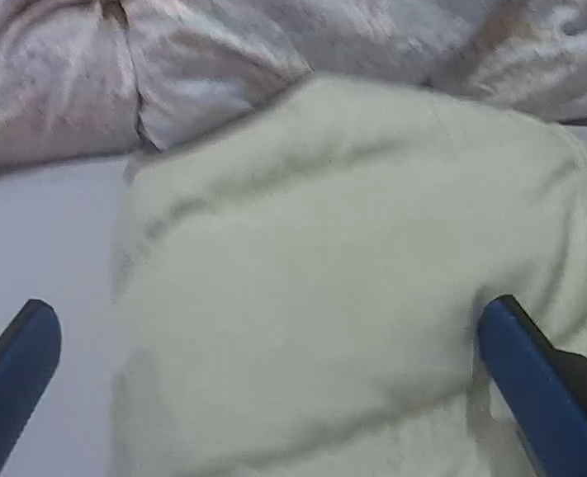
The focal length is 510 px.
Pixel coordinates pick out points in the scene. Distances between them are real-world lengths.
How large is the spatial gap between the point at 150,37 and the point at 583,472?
333 millimetres

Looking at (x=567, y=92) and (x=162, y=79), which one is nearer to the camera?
(x=162, y=79)

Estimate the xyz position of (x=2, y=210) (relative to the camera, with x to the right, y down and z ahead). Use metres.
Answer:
(-0.175, -0.012, 0.270)

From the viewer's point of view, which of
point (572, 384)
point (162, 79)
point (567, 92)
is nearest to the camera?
point (572, 384)

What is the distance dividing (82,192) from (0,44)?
12.1 cm

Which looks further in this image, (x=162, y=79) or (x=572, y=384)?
(x=162, y=79)

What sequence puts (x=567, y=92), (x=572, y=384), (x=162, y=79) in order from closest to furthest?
1. (x=572, y=384)
2. (x=162, y=79)
3. (x=567, y=92)

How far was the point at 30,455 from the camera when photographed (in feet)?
0.56

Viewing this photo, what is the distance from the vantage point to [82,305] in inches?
9.13

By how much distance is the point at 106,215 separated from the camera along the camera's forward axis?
0.28 m

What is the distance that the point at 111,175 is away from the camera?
12.70 inches

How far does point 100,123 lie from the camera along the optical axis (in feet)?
1.08

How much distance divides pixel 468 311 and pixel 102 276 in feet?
0.62

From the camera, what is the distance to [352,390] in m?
0.11

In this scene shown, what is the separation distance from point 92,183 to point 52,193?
2.8 cm

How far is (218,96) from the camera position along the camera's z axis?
1.083 ft

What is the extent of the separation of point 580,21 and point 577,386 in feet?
1.26

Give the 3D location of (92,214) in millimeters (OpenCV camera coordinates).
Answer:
(-116, -11, 278)

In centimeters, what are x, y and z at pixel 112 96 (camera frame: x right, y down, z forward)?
(-12.6, -9.7, 32.6)

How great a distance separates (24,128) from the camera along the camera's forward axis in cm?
30.7

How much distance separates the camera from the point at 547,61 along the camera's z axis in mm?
355

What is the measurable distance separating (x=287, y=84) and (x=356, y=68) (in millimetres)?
50
